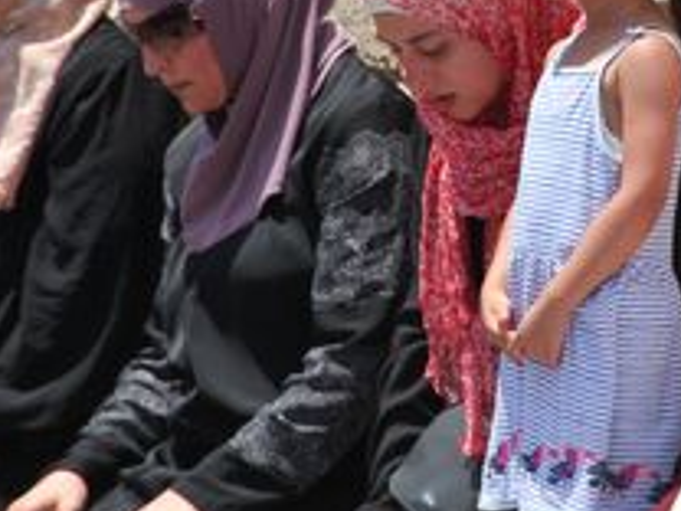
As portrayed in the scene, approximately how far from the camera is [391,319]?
1285 centimetres

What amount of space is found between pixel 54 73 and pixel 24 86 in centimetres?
6

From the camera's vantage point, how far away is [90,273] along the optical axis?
1380 cm

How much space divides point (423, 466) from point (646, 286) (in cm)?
78

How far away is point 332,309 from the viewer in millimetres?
12811

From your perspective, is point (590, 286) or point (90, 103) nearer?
point (590, 286)

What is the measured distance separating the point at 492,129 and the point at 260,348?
34.2 inches

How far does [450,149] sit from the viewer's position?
1249cm

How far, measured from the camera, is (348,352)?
42.0 ft

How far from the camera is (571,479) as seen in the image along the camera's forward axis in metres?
11.8

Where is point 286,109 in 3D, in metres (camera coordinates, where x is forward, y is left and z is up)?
(13.25, 0.10, 0.26)

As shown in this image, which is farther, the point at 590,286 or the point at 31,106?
the point at 31,106

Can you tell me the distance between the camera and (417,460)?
494 inches

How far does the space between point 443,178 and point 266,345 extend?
0.71 m

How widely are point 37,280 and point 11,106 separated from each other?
0.47m

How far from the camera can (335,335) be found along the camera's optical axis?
42.2 ft

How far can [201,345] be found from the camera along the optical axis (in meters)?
13.3

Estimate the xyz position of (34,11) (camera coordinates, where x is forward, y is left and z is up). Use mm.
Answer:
(14456, 587, 468)

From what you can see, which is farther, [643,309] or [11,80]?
[11,80]

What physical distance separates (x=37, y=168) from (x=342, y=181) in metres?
1.35

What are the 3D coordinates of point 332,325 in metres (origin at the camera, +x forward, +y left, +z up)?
(12.82, 0.01, -0.12)
